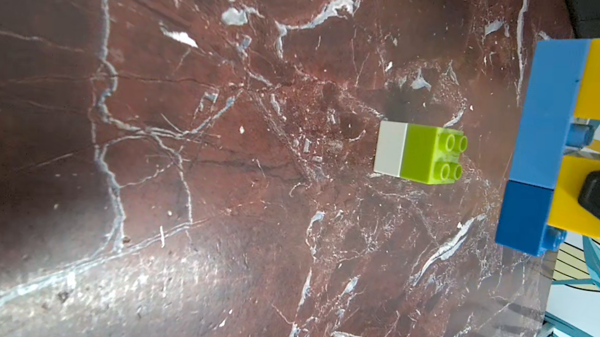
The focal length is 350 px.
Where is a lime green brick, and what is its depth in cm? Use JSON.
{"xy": [435, 145], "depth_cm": 20.0}
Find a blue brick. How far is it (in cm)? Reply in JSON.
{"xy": [560, 56], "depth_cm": 16.4}
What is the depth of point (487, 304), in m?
0.397
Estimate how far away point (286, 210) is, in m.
0.193
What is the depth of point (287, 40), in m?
0.174
